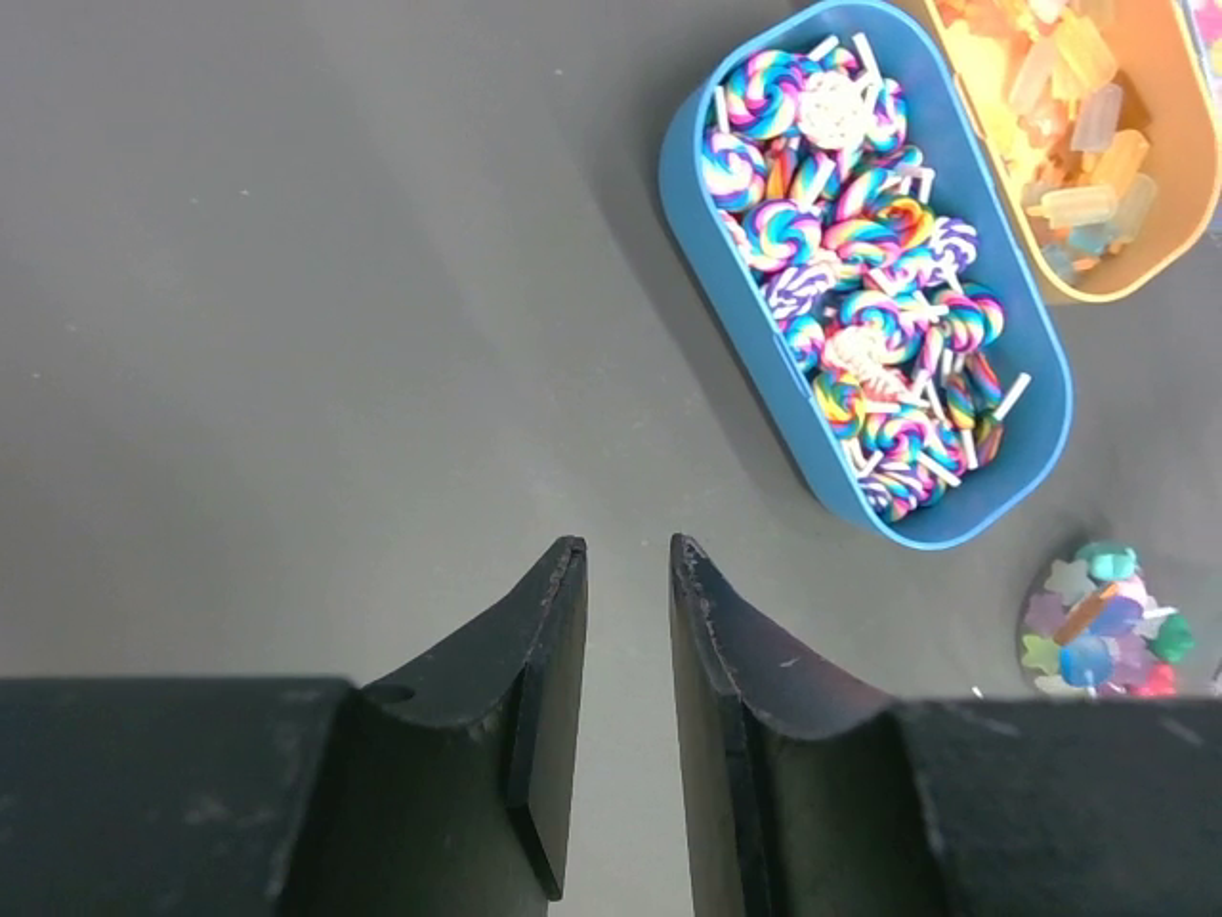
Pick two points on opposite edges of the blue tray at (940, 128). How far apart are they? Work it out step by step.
Real size ≈ 18.9 cm
Edge pixels: (751, 41), (1003, 510)
Apparent size = √((1003 − 751)² + (510 − 41)²) = 532 px
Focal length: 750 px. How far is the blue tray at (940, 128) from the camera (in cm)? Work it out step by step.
Depth = focal length × real size / apparent size = 750 × 18.9 / 532 = 26.6 cm
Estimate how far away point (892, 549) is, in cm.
32.0
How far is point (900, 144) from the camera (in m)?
0.270
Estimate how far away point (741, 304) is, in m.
0.252
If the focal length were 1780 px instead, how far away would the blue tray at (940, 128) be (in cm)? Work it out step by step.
Depth = focal length × real size / apparent size = 1780 × 18.9 / 532 = 63.2 cm
